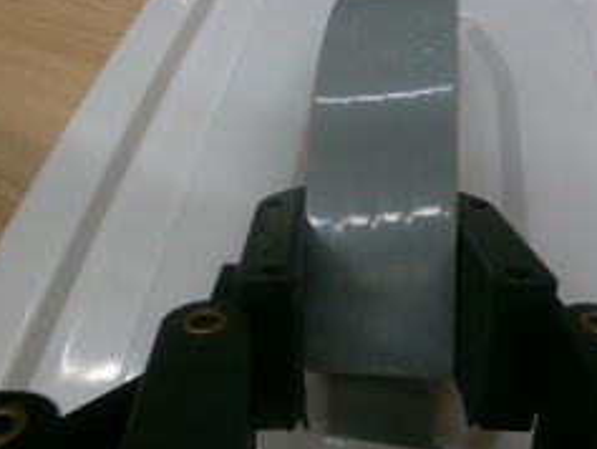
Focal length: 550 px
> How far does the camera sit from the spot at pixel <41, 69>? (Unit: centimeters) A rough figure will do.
~20 cm
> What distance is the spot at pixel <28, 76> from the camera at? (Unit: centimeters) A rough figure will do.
~20 cm
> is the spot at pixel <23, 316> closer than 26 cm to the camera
yes
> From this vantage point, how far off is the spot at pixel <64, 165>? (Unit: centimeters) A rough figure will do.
~17 cm
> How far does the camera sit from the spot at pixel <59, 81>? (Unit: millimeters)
~195 mm
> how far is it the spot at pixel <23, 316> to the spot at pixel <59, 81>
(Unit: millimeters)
~92 mm
